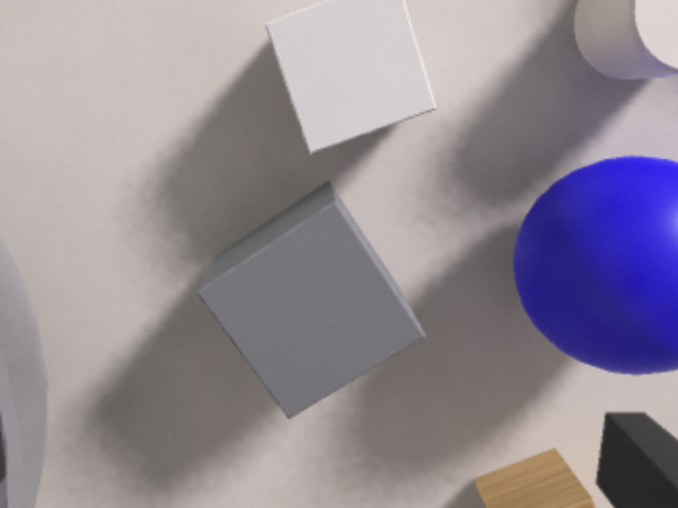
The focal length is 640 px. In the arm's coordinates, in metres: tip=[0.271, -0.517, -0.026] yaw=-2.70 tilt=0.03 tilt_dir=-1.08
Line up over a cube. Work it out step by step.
Cube: at (308, 301)
Spot straight below the gripper: (298, 335)
Error right in the image ≈ 0.002 m
Error up in the image ≈ 0.009 m
Image right, in the arm's axes = (cos(yaw), sin(yaw)) = (cos(-2.70), sin(-2.70)) = (-0.904, -0.427)
Image up, in the arm's axes = (-sin(yaw), cos(yaw)) = (0.427, -0.904)
Move = error right · image right + error up · image up = 0.002 · (-0.904, -0.427) + 0.009 · (0.427, -0.904) = (0.002, -0.009) m
Goal = tip + move = (0.271, -0.517) + (0.002, -0.009) = (0.273, -0.526) m
Length of the move = √(0.002² + (-0.009)²) = 0.009 m
Lined up already (within 0.02 m)? 0.009 < 0.02, so yes
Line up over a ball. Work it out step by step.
Ball: at (638, 264)
Spot straight below the gripper: (298, 335)
Error right in the image ≈ 0.076 m
Error up in the image ≈ 0.022 m
Image right, in the arm's axes = (cos(yaw), sin(yaw)) = (cos(-2.70), sin(-2.70)) = (-0.904, -0.427)
Image up, in the arm's axes = (-sin(yaw), cos(yaw)) = (0.427, -0.904)
Move = error right · image right + error up · image up = 0.076 · (-0.904, -0.427) + 0.022 · (0.427, -0.904) = (-0.059, -0.052) m
Goal = tip + move = (0.271, -0.517) + (-0.059, -0.052) = (0.212, -0.569) m
Length of the move = √((-0.059)² + (-0.052)²) = 0.079 m
Lined up already (within 0.02 m)? 0.079 ≥ 0.02, so no
